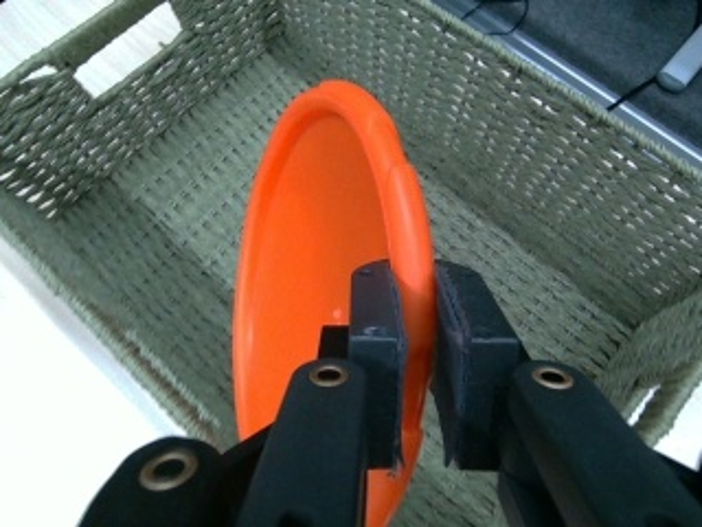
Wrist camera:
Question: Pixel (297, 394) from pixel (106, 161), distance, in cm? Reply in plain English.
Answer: Going straight from pixel (297, 394) to pixel (106, 161) covers 36.0 cm.

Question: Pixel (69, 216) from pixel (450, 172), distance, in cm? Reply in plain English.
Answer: Going straight from pixel (69, 216) to pixel (450, 172) covers 29.6 cm.

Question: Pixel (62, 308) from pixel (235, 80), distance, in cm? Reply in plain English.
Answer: Going straight from pixel (62, 308) to pixel (235, 80) covers 22.7 cm.

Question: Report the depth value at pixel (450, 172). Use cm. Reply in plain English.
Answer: Relative to the camera, pixel (450, 172) sits at a depth of 37.1 cm.

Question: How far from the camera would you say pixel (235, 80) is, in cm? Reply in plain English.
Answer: In this image, the depth of pixel (235, 80) is roughly 40.7 cm.

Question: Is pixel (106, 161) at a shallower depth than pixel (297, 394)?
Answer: no

